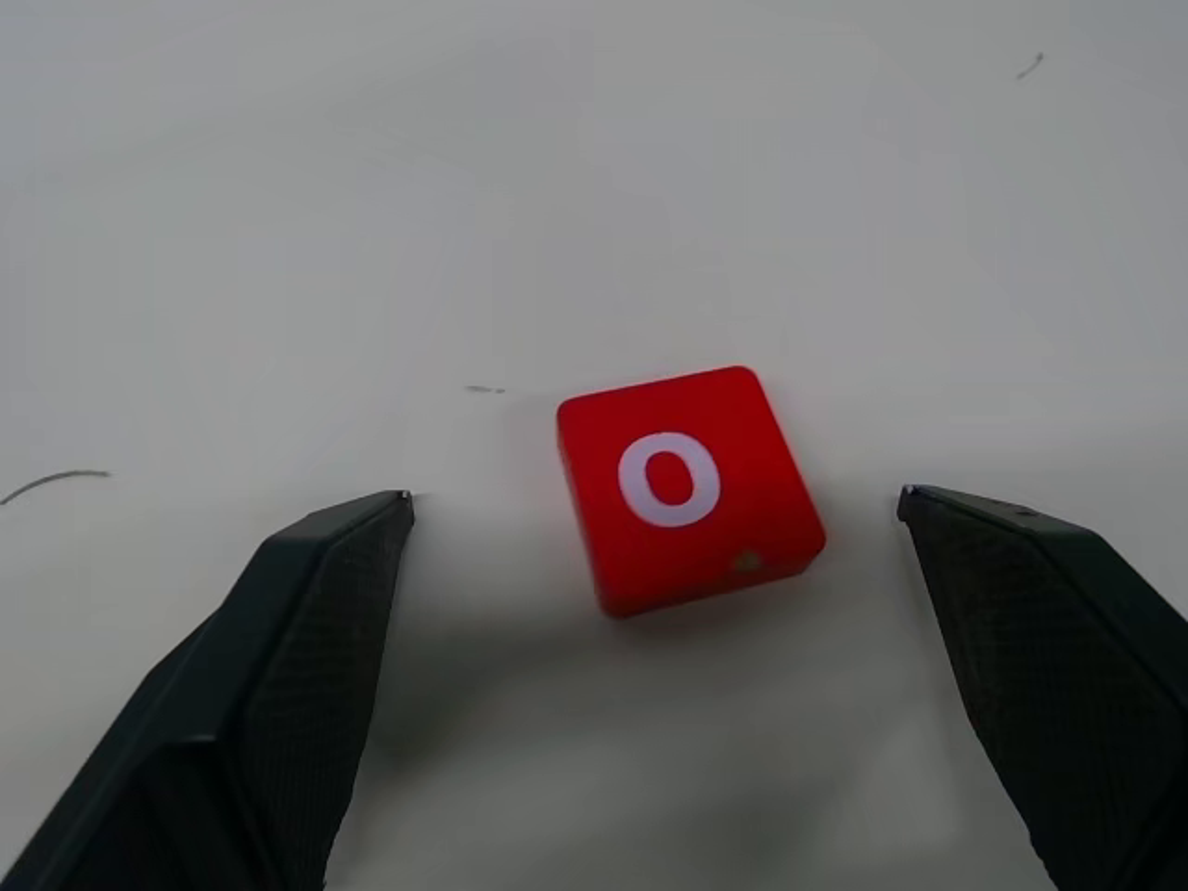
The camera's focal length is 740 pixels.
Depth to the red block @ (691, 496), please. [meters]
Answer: 0.103 m
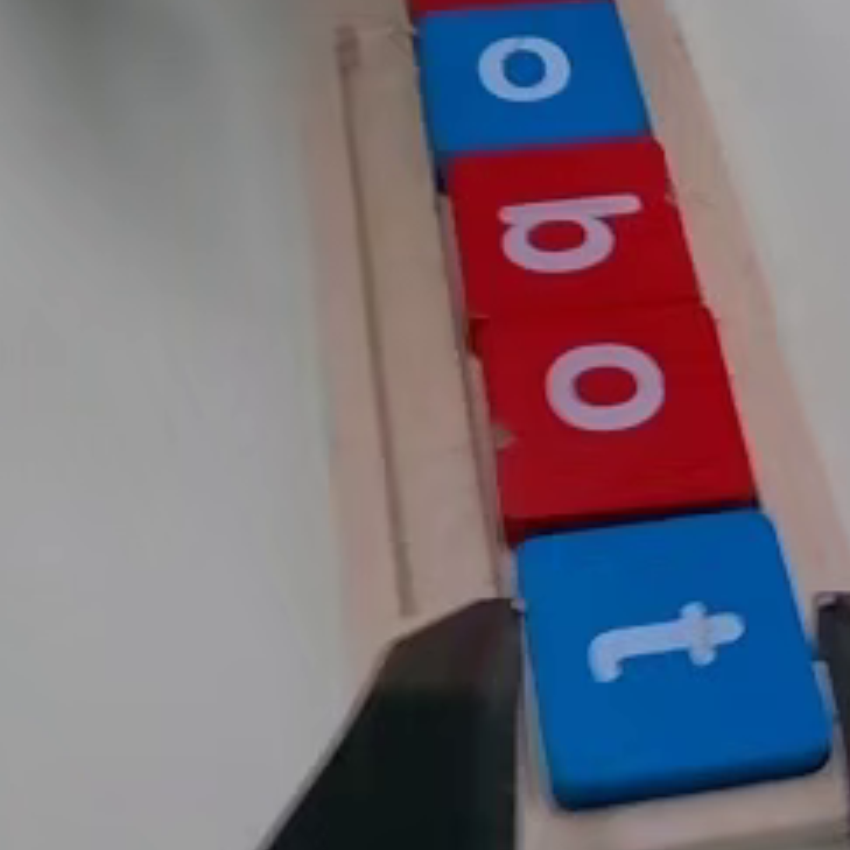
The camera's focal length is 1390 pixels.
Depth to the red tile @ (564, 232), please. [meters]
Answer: 0.192 m
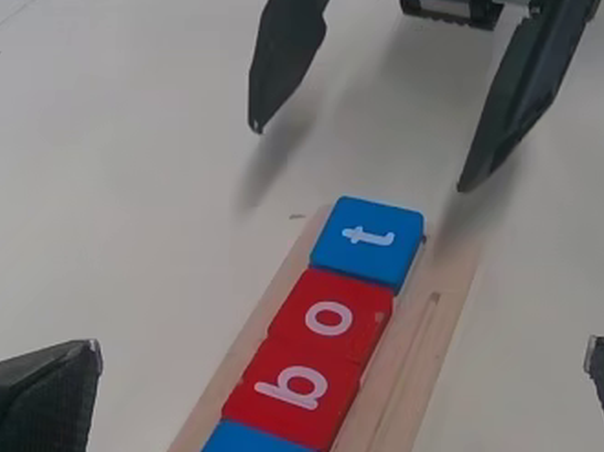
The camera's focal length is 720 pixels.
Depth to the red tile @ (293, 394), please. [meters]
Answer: 0.200 m
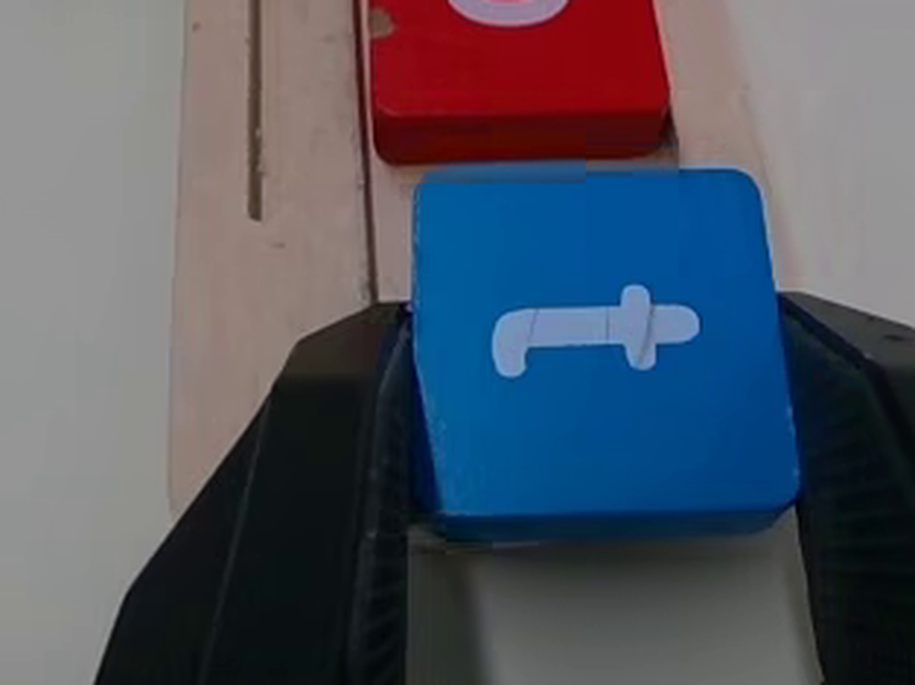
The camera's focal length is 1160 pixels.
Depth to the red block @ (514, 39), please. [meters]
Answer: 0.121 m
